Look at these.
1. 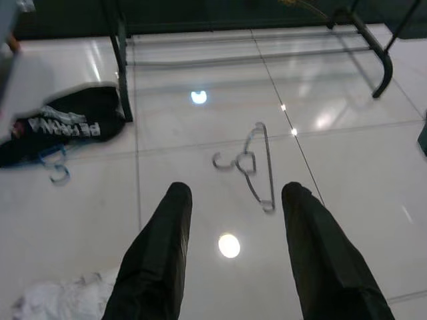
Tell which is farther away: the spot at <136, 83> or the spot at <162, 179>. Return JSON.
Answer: {"answer": "spot at <136, 83>"}
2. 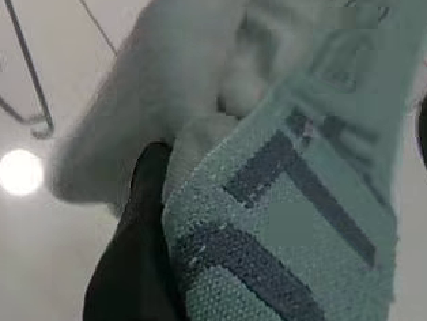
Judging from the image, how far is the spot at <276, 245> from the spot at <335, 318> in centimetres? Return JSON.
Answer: {"answer_cm": 1.2}
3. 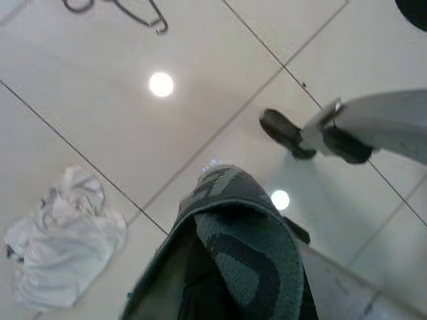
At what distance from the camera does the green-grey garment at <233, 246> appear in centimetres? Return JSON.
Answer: {"answer_cm": 7.4}
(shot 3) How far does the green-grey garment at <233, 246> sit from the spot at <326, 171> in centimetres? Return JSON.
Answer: {"answer_cm": 77.4}
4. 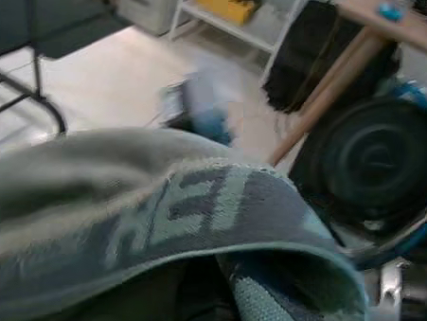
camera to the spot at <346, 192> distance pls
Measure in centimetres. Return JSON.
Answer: {"answer_cm": 102.2}
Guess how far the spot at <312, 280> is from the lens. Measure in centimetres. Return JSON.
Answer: {"answer_cm": 6.5}
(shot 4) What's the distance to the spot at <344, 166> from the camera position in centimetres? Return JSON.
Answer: {"answer_cm": 100.0}
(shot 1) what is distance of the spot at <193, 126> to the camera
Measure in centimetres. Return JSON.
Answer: {"answer_cm": 91.6}
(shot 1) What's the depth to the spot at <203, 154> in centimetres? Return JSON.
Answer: {"answer_cm": 86.3}
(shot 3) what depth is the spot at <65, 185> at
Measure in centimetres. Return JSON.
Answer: {"answer_cm": 64.0}
